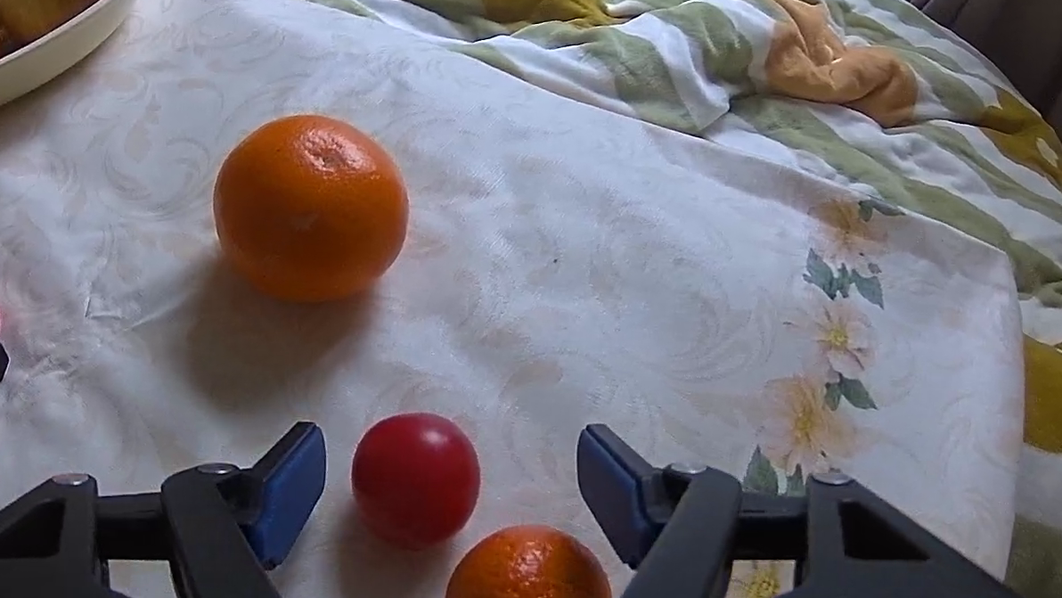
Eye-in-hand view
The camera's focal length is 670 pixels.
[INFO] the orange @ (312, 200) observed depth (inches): 6.7
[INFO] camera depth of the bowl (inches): 9.0
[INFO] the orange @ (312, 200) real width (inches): 2.2
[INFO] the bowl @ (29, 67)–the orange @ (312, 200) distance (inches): 6.5
